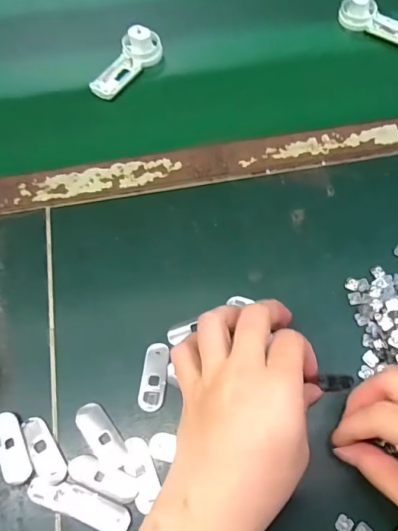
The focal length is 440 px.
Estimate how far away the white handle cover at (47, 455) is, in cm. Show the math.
Edges: (27, 420), (58, 483)
Physical span ≈ 4.9 cm
Span in the image = sqrt((58 - 27)^2 + (483 - 420)^2) = 70 px
Distance = focal length * physical span / span in the image = 440 * 4.9 / 70 = 30.8 cm
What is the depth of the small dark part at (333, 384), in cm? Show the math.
Edges: (316, 382), (355, 383)
Physical span ≈ 2.9 cm
Span in the image = sqrt((355 - 316)^2 + (383 - 382)^2) = 39 px
Distance = focal length * physical span / span in the image = 440 * 2.9 / 39 = 32.7 cm
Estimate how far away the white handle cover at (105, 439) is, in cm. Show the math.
Edges: (91, 403), (133, 475)
Physical span ≈ 5.9 cm
Span in the image = sqrt((133 - 91)^2 + (475 - 403)^2) = 83 px
Distance = focal length * physical span / span in the image = 440 * 5.9 / 83 = 31.3 cm
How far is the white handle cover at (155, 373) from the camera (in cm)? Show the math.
Edges: (160, 342), (148, 412)
Physical span ≈ 5.3 cm
Span in the image = sqrt((160 - 148)^2 + (412 - 342)^2) = 71 px
Distance = focal length * physical span / span in the image = 440 * 5.3 / 71 = 32.8 cm
